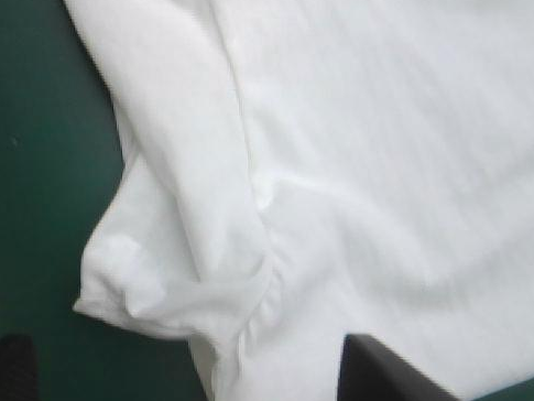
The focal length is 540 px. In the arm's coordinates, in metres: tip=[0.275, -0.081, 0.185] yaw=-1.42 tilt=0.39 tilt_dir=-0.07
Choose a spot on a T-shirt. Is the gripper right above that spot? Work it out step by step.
T-shirt: at (192, 269)
Spot straight below the gripper: (168, 312)
Gap right in the image ≈ 0.011 m
Gap up in the image ≈ 0.017 m
Image right, in the arm's axes = (cos(yaw), sin(yaw)) = (cos(-1.42), sin(-1.42)) = (0.150, -0.989)
Image up, in the arm's axes = (-sin(yaw), cos(yaw)) = (0.989, 0.150)
Move = gap right × image right + gap up × image up = 0.011 × (0.150, -0.989) + 0.017 × (0.989, 0.150) = (0.018, -0.008) m
Goal = tip + move = (0.275, -0.081) + (0.018, -0.008) = (0.293, -0.089) m
Distance to move = √(0.018² + (-0.008)²) = 0.01970 m
Lined up (within 0.02 m)? 0.01970 < 0.02, so yes
